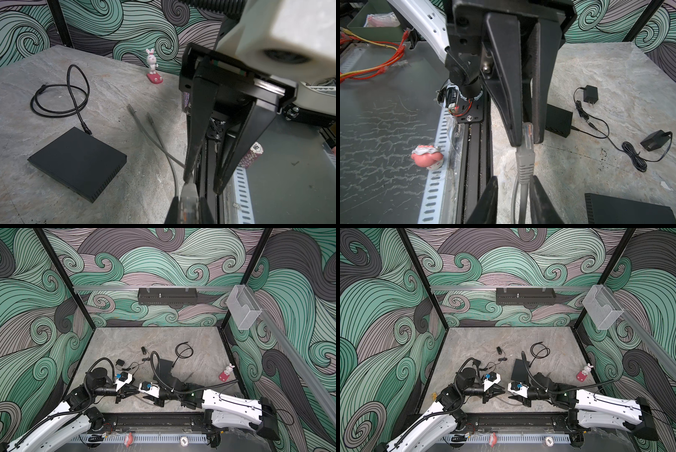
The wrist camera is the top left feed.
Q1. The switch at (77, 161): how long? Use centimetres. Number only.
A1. 16.2

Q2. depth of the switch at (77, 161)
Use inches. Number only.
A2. 11.8

